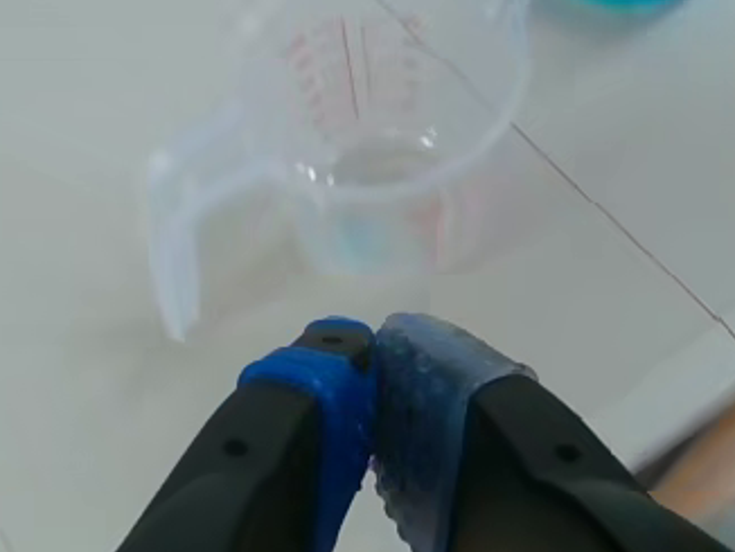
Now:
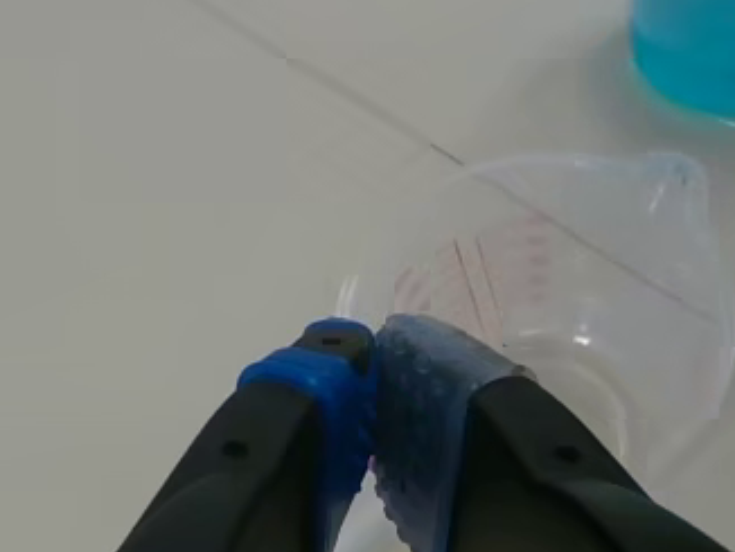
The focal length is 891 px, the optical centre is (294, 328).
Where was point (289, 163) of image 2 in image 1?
out of view
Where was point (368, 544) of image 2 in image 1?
[231, 273]
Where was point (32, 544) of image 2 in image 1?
out of view
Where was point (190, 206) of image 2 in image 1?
out of view
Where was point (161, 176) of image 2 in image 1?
out of view
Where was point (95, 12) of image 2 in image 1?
out of view
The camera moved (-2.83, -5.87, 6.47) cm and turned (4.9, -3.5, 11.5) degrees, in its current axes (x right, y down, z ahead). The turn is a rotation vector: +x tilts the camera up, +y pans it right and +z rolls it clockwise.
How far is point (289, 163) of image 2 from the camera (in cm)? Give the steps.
Match in image 1: out of view, so can't triangulate
Estimated depth: about 37.4 cm
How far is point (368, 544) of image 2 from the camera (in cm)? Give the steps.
Match in image 1: (231, 273)
Lens distortion: small
With the camera's turn undone = (231, 273) rotated by (-4.9, 3.5, -11.5) degrees = (283, 357)
Disparity in y = 357 - 544 = -187 px
Pixels from centre = 357 - 328 = 29 px
Depth = (focal length * move down - pixels from centre * move ahead) / disparity = (891 * (-5.87) - 29 * 6.47) / (-187) = (-5230.17 - 187.63) / (-187) = -5417.8 / (-187) = 29.0 cm
